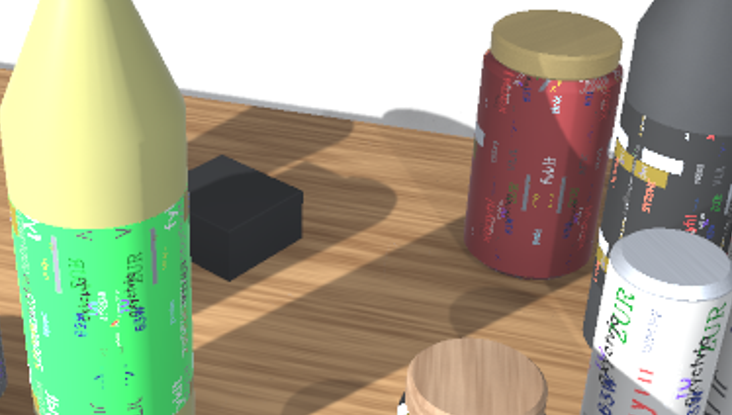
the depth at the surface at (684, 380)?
about 49.6 cm
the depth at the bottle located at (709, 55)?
about 54.3 cm
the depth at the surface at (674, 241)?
about 50.5 cm
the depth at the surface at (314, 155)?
about 83.9 cm
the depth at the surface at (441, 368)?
about 46.3 cm
